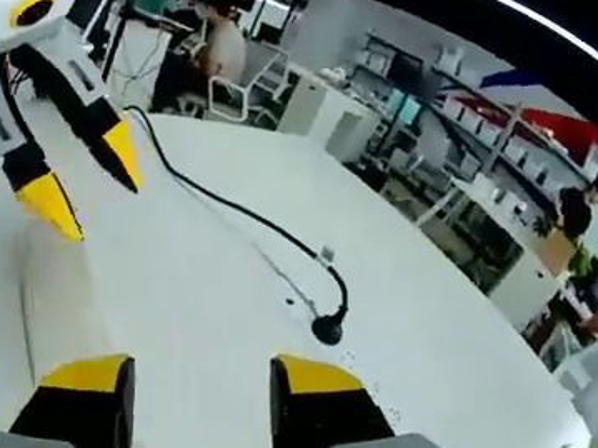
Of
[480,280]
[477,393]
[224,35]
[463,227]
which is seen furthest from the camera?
[463,227]

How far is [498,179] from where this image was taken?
401.7cm

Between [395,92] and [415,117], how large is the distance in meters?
0.340

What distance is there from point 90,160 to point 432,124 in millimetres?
4834

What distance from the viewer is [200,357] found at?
0.271 m

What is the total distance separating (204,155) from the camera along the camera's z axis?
23.36 inches

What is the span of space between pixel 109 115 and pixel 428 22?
5437mm

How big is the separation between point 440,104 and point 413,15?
1.376 m

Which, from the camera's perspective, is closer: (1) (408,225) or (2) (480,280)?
(1) (408,225)

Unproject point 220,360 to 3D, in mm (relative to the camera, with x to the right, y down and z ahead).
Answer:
(-61, 117, 279)

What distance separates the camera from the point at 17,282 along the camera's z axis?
0.213 meters

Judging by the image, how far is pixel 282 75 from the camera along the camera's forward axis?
335.3cm

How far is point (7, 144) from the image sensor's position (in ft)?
0.447

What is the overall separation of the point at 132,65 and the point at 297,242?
171.7cm

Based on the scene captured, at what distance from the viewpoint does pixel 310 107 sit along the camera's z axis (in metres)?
3.152

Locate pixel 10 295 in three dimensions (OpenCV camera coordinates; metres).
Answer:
(-0.216, 0.062, 0.200)

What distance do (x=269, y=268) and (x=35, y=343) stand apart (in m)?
0.279

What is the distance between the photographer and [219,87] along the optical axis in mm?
2135

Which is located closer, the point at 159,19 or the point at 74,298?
the point at 74,298

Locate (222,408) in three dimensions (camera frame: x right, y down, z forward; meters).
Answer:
(-0.051, 0.145, 0.242)

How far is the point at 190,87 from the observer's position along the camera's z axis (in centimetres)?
209.8

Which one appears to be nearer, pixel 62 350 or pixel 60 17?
pixel 60 17

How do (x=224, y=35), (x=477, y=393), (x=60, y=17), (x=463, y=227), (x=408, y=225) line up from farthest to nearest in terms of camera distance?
(x=463, y=227), (x=224, y=35), (x=408, y=225), (x=477, y=393), (x=60, y=17)
